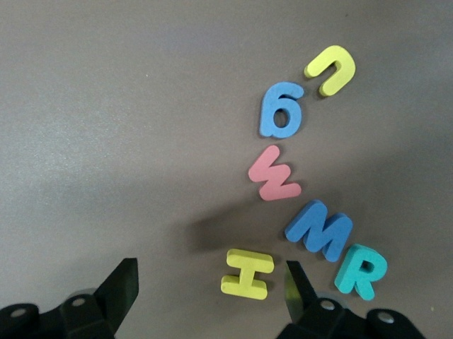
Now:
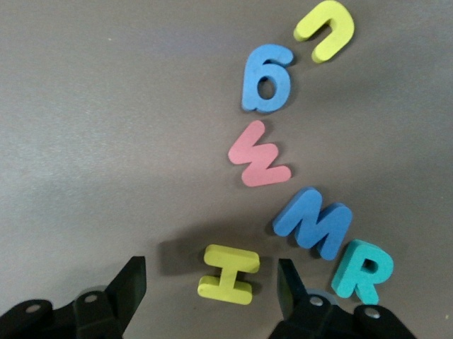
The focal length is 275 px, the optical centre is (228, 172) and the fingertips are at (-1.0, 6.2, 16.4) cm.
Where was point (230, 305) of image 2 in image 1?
[248, 300]
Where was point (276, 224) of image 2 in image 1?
[288, 231]
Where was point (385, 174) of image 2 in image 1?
[381, 189]
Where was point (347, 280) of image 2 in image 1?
[347, 278]
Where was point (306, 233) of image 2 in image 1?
[314, 239]
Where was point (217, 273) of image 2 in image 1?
[237, 273]
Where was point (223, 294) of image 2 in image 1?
[242, 291]
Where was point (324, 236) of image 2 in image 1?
[328, 241]
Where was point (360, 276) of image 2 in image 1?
[359, 275]
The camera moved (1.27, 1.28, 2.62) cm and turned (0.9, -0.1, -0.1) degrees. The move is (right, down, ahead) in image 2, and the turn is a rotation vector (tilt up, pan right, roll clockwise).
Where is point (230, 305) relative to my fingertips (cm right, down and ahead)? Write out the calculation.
Match in image 1: (248, 300)
Lens distortion: small
Without the rotation = (248, 300) rotated by (-0.9, 0.1, 0.1) degrees = (248, 305)
Parallax in x = 248 − 230 = 18 px
Pixels from centre = 248 − 228 = 20 px
Depth = (focal length × move right − pixels from centre × move ahead) ÷ parallax = (275 × 1.27 − 20 × 2.62) ÷ 18 = (349.25 − 52.4) ÷ 18 = 296.85 ÷ 18 = 16.5 cm
Right of the camera = (x − centre x) × depth ÷ focal length = (230 − 228) × 16.5 ÷ 275 = 0.1 cm
Down from the camera = (y − centre y) × depth ÷ focal length = (305 − 172) × 16.5 ÷ 275 = 8.0 cm
Offset = (right, down, depth) − fingertips = (0.1, 8.0, 16.5) − (-1.0, 6.2, 16.4) = (1.1, 1.8, 0.1) cm
Would closing now pinch that exact spot? no
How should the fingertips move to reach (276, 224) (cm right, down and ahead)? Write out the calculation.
Match in image 1: (288, 231)
Lens distortion: small
Without the rotation = (288, 231) rotated by (-0.9, 0.1, 0.1) degrees = (289, 236)
Parallax in x = 289 − 276 = 13 px
Pixels from centre = 289 − 228 = 61 px
Depth = (focal length × move right − pixels from centre × move ahead) ÷ parallax = (275 × 1.27 − 61 × 2.62) ÷ 13 = (349.25 − 159.82) ÷ 13 = 189.43 ÷ 13 = 14.6 cm
Right of the camera = (x − centre x) × depth ÷ focal length = (276 − 228) × 14.6 ÷ 275 = 2.5 cm
Down from the camera = (y − centre y) × depth ÷ focal length = (224 − 172) × 14.6 ÷ 275 = 2.8 cm
Offset = (right, down, depth) − fingertips = (2.5, 2.8, 14.6) − (-1.0, 6.2, 16.4) = (3.5, -3.4, -1.8) cm
Would closing now pinch that exact spot? no
